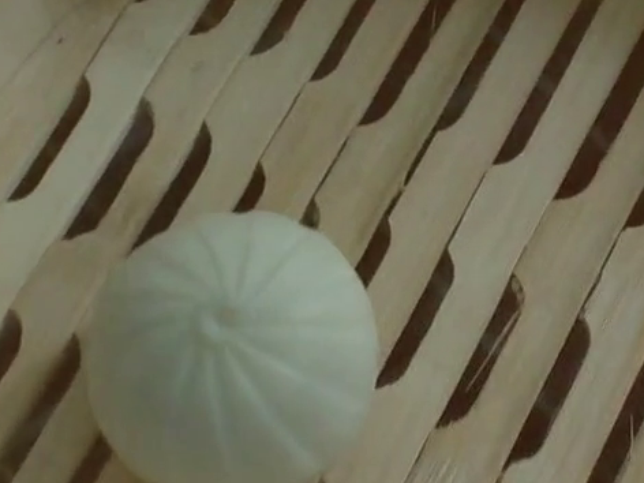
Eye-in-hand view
[INFO] deeper of the spot at pixel (292,426) and the spot at pixel (539,325): The spot at pixel (539,325).
[INFO] the spot at pixel (240,405) depth value: 20 cm.
[INFO] the spot at pixel (79,295) camera distance: 24 cm.
[INFO] the spot at pixel (550,118) observed depth: 25 cm.
[INFO] distance camera to the spot at pixel (557,92): 25 cm.
[INFO] the spot at pixel (79,178) range from camera: 25 cm.
